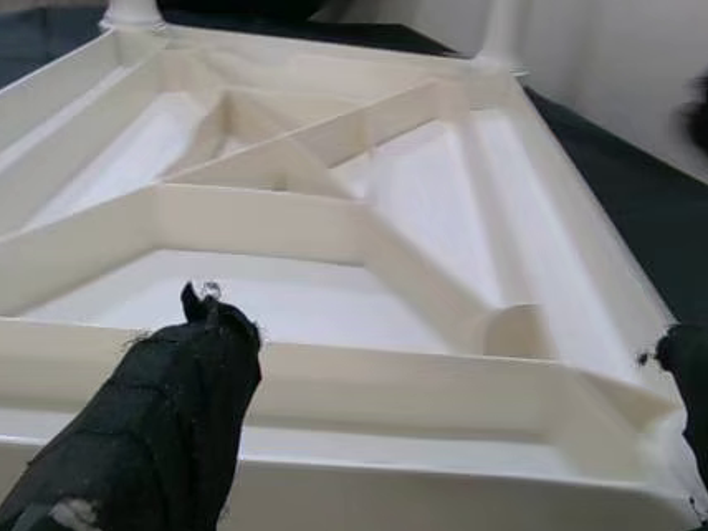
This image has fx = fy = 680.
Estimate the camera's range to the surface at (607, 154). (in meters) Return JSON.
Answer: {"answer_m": 0.518}
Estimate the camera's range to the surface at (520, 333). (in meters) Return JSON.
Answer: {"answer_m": 0.233}
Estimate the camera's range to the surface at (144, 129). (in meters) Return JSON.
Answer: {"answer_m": 0.428}
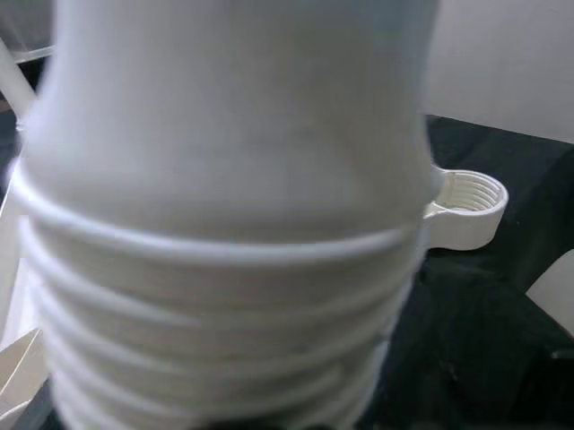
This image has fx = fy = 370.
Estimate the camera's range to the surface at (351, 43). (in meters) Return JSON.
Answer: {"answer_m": 0.058}
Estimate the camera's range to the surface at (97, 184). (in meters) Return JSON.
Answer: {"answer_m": 0.047}
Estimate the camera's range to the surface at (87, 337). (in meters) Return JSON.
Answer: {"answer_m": 0.049}
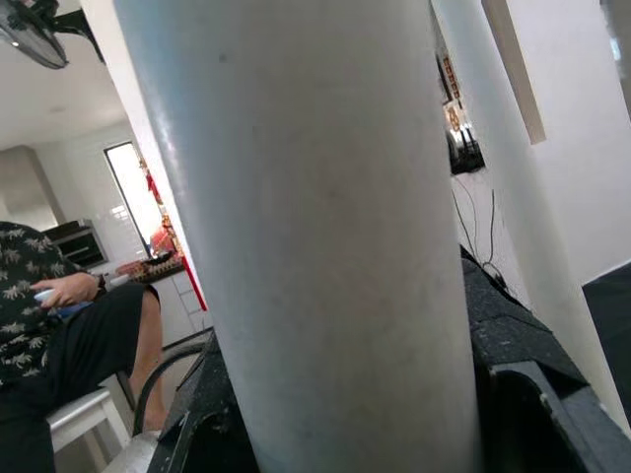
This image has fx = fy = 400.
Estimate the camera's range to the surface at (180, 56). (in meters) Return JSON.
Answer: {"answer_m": 0.054}
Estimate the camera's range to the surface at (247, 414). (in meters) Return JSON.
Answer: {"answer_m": 0.059}
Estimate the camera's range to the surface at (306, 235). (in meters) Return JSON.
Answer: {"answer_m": 0.055}
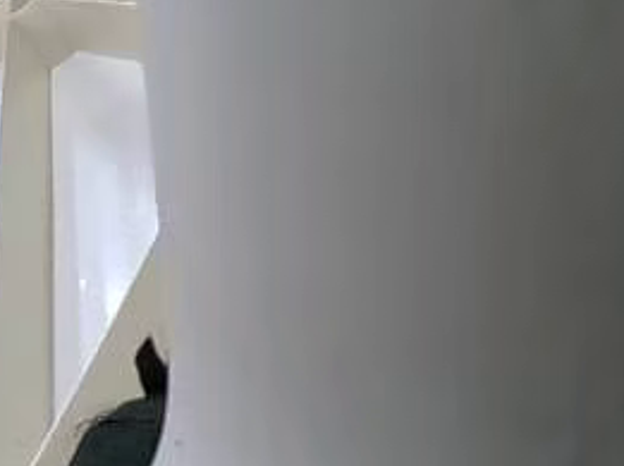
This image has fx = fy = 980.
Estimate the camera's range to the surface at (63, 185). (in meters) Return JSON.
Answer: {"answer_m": 0.403}
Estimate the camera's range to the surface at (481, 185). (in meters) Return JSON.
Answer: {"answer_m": 0.052}
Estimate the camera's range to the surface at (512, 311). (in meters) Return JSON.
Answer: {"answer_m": 0.053}
